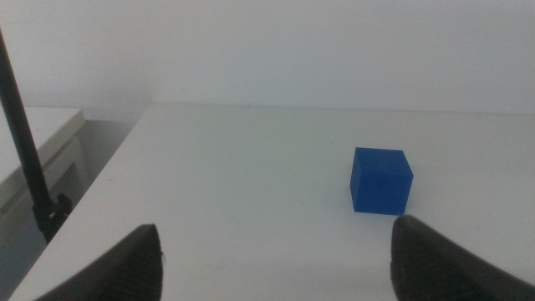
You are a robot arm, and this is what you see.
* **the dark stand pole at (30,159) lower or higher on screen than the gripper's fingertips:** higher
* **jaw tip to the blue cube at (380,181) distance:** 27 cm
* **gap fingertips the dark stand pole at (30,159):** 37 cm
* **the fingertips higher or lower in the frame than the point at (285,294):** higher
